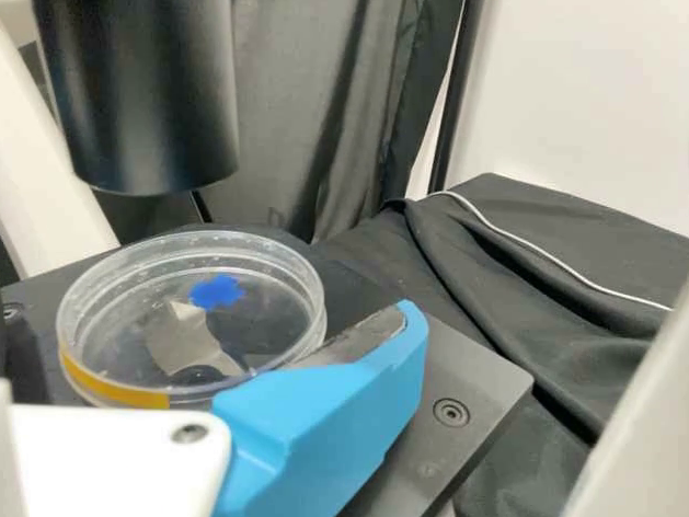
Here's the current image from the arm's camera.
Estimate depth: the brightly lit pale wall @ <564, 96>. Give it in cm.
About 82.0 cm.
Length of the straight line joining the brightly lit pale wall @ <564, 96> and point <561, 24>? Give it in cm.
About 11.4 cm.
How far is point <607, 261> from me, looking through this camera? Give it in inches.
About 26.0 in.
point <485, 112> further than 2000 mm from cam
No.
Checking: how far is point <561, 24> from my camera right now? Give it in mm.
About 784 mm.
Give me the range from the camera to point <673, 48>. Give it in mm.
About 679 mm.
